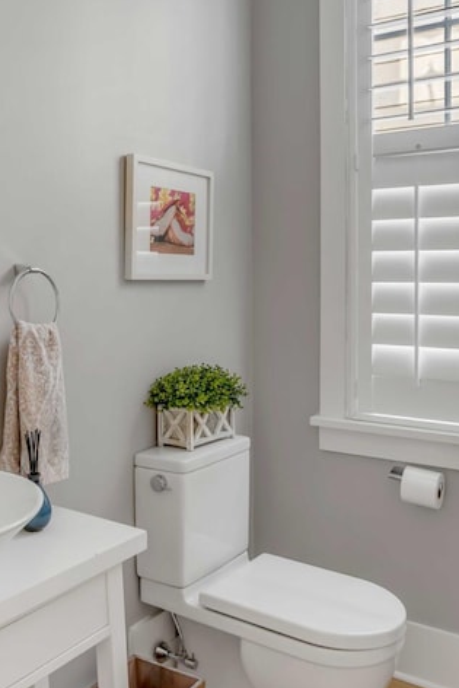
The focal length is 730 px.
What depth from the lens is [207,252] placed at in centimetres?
237

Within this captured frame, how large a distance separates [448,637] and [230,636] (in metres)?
0.73

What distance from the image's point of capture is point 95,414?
1.94 meters

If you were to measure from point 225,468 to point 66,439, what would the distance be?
2.21 ft

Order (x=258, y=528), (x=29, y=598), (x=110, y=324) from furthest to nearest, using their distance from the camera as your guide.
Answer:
1. (x=258, y=528)
2. (x=110, y=324)
3. (x=29, y=598)

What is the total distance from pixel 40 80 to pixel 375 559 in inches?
72.0

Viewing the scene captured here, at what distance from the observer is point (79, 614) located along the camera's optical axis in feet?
4.62

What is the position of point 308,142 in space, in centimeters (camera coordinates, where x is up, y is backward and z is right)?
(71, -254, 27)

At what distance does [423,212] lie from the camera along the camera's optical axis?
2369 millimetres

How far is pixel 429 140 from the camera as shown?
2.34 metres

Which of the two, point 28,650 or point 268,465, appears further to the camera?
point 268,465

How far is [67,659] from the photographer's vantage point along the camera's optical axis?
1375mm

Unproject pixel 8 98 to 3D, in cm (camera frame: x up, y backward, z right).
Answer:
(56, -159, -51)

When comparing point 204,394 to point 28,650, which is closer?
point 28,650

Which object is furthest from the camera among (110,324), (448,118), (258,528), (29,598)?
(258,528)

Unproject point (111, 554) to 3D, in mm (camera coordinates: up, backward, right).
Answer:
(-403, -1443, -232)

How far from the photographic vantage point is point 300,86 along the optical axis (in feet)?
8.35

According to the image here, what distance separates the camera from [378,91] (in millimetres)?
2417

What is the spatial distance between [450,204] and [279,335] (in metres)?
0.72

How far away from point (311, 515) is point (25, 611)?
1541 mm

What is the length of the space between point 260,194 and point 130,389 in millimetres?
977

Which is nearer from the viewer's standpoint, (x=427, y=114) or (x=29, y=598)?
(x=29, y=598)

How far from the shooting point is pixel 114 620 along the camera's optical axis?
1.50m
